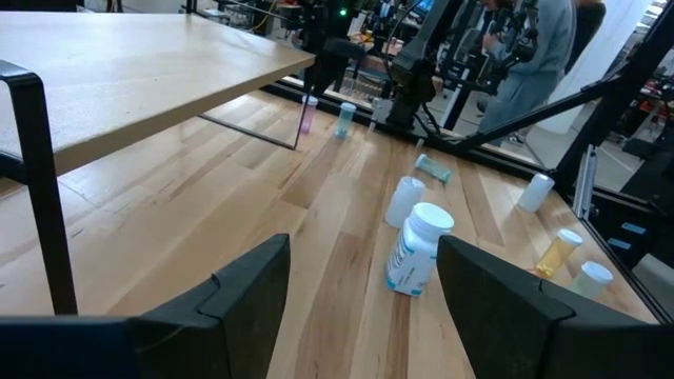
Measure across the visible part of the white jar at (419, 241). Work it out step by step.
Actual size ≈ 9.0 cm
Opposite edges: (397, 290), (436, 206)
Size in the image = sqrt((436 - 397)^2 + (290 - 206)^2) = 93 px
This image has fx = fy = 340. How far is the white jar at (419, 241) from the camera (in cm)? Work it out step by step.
Depth = focal length * actual size / size in the image = 340 * 9.0 / 93 = 32.9 cm
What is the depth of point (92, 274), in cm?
26.2
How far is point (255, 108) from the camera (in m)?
0.646
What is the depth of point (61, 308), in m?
0.160
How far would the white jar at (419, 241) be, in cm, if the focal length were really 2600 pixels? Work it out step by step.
Depth = focal length * actual size / size in the image = 2600 * 9.0 / 93 = 251.6 cm
